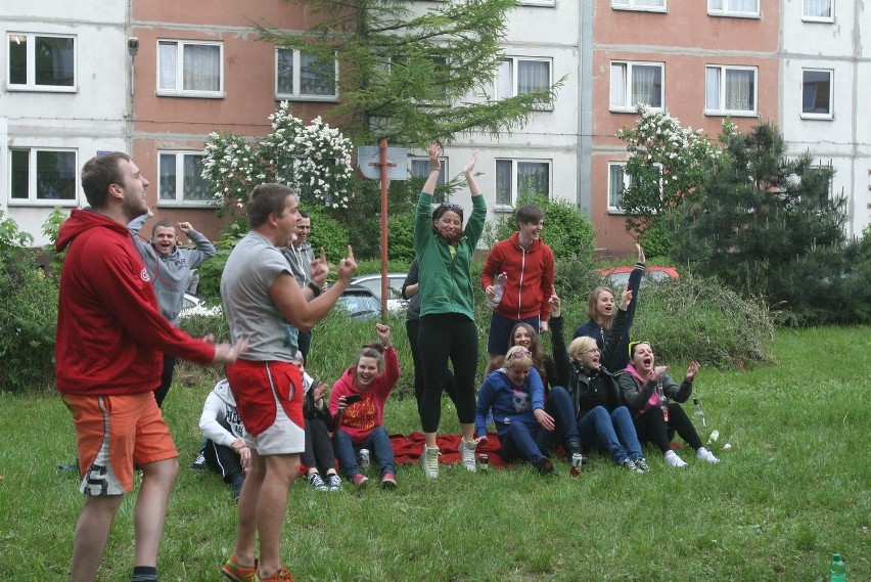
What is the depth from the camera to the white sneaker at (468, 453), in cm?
828.1
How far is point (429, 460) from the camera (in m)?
8.039
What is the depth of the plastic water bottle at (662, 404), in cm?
885.9
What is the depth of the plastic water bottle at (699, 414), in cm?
978.1
